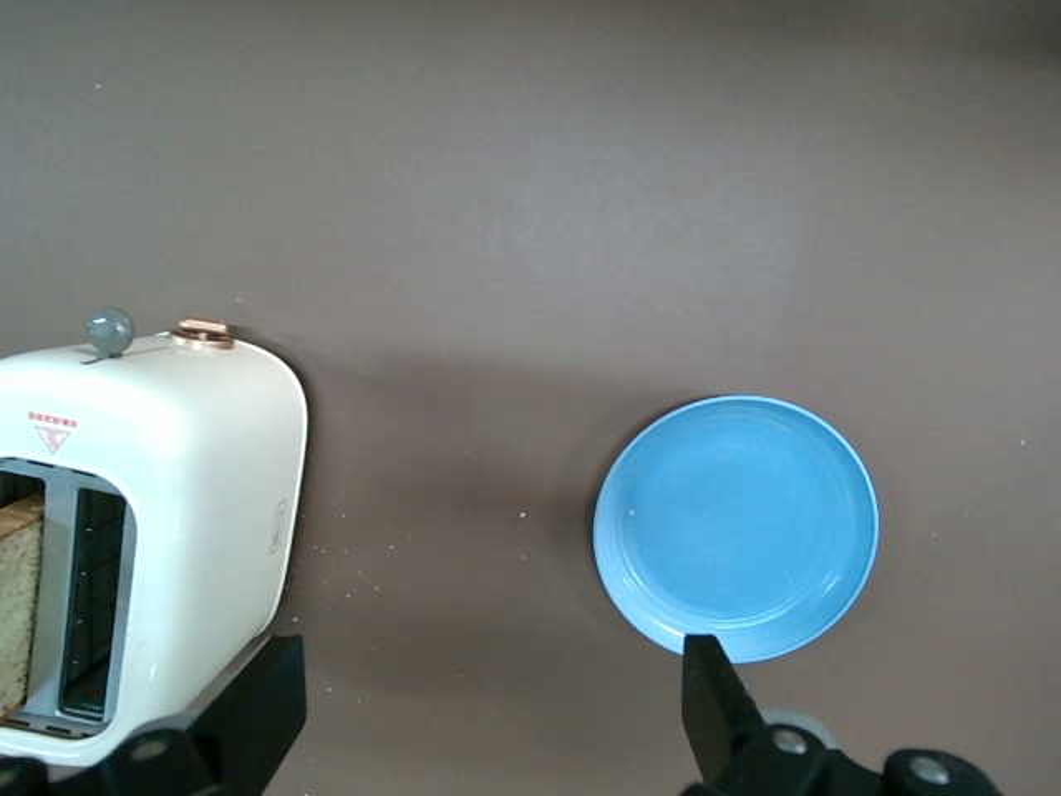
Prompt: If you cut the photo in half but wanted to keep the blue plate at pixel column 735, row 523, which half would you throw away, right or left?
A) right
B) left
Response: B

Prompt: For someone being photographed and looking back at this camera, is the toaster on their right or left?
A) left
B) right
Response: B

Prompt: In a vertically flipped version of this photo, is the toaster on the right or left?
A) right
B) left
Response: B

